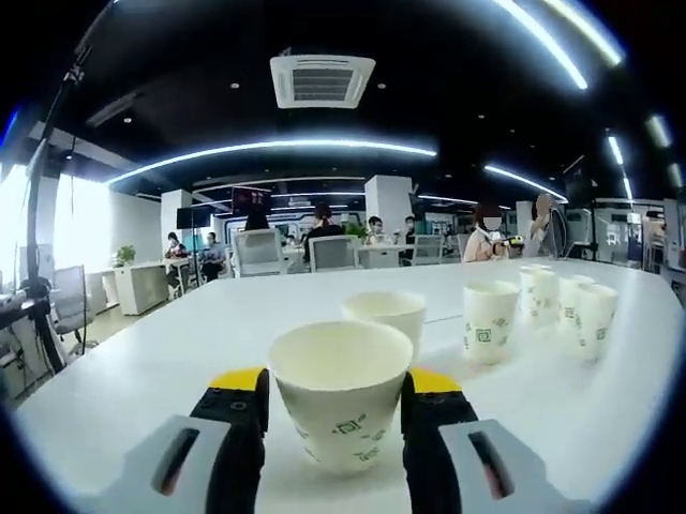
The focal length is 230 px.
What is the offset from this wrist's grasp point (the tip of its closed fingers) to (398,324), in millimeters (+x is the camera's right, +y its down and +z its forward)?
(45, -10, 35)

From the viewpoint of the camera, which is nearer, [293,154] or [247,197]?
[247,197]

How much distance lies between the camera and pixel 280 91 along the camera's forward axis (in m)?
1.730

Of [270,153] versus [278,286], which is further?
[270,153]

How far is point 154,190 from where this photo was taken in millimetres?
4336

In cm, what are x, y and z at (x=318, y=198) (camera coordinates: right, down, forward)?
(-57.3, -189.0, 579.9)

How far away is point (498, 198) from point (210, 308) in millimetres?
6764

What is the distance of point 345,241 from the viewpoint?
2.020 m

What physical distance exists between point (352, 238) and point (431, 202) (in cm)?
453.6

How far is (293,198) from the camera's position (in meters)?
5.682

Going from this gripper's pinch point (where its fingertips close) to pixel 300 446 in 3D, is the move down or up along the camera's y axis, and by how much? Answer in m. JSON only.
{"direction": "down", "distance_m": 0.071}

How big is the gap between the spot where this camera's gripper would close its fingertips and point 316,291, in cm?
46.1

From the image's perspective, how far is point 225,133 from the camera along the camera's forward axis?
271.0 centimetres

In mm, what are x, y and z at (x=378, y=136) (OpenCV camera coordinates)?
(639, -2211, 3250)

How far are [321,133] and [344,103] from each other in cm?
115.6

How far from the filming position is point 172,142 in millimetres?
2466

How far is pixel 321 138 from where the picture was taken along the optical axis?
331.6cm

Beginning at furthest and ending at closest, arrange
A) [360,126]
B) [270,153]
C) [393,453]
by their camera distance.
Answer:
1. [270,153]
2. [360,126]
3. [393,453]

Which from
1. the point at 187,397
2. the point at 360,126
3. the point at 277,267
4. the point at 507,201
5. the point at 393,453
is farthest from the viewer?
the point at 507,201

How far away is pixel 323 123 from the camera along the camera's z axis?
283.2 centimetres

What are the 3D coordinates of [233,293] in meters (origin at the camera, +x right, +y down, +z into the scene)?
(-0.302, 0.068, 0.585)

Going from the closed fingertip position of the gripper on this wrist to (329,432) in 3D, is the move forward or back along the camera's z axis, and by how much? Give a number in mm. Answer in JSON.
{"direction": "back", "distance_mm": 40}

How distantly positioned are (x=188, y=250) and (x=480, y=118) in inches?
192.53

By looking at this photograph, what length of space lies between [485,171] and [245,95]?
5.183 metres

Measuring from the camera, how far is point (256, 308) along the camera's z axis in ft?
1.458

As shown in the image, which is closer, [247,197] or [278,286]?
[278,286]

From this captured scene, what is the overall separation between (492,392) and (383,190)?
583.8cm
